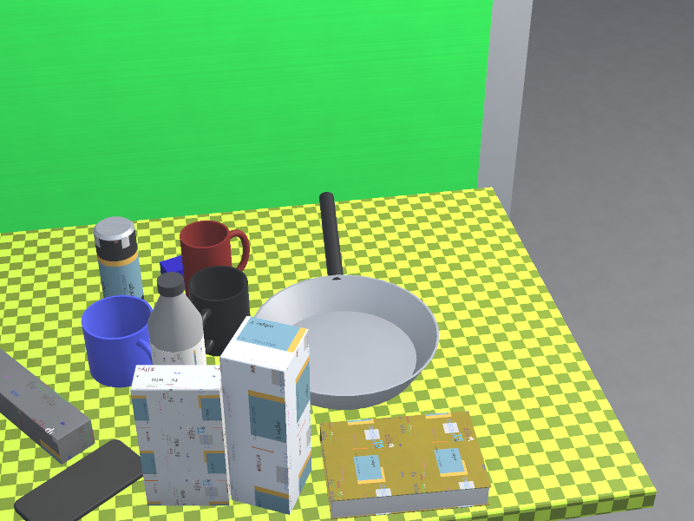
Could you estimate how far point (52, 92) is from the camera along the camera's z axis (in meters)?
1.645

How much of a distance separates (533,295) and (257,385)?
0.553m

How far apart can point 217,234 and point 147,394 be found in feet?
1.329

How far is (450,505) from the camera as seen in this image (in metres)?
1.208

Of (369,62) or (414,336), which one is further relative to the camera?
(369,62)

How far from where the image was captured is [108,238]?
55.12 inches

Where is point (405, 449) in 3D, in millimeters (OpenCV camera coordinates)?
(66, 213, 1240)

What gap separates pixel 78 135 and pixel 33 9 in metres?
0.209

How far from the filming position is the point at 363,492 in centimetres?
118.7

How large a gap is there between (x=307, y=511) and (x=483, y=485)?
0.639ft

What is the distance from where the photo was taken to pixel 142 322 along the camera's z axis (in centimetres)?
140.6

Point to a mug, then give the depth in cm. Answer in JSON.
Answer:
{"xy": [219, 311], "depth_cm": 137.2}

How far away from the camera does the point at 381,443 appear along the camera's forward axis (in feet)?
4.095

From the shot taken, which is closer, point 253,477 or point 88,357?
point 253,477

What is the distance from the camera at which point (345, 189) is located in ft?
6.028

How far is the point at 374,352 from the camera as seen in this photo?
141.6cm

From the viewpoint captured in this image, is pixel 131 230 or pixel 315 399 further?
pixel 131 230

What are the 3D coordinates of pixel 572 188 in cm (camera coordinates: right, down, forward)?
(63.8, -20.2, 309.8)
